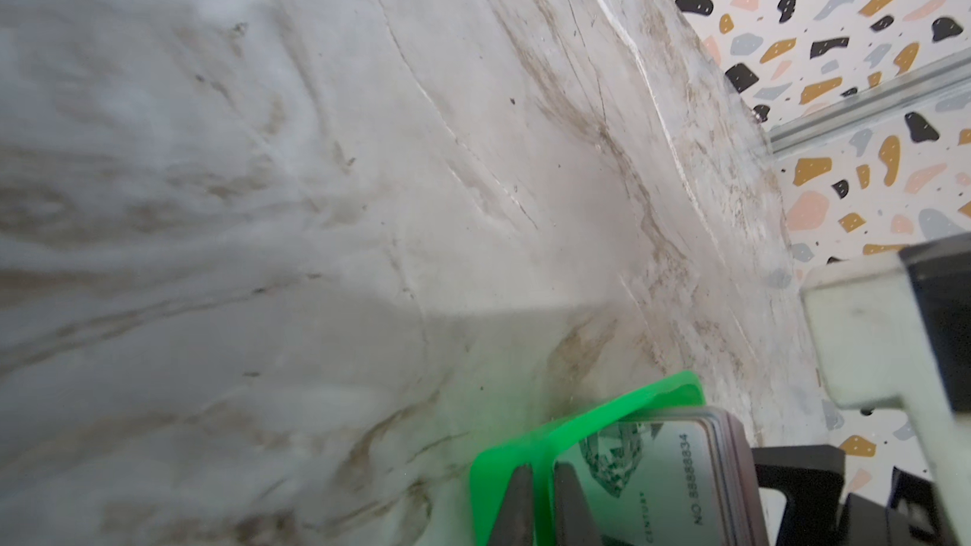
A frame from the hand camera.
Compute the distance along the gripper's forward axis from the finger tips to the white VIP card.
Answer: In the gripper's forward direction, the gap from the tips to the white VIP card measures 0.023 m.
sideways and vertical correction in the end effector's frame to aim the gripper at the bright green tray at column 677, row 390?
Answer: The sideways and vertical offset from the gripper's axis to the bright green tray at column 677, row 390 is 0.053 m to the right and 0.025 m down.
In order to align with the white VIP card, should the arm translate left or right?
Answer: To center on the white VIP card, the arm must translate right.
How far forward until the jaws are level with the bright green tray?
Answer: Along the gripper's pointing direction, the bright green tray lies ahead of the fingertips by 0.056 m.
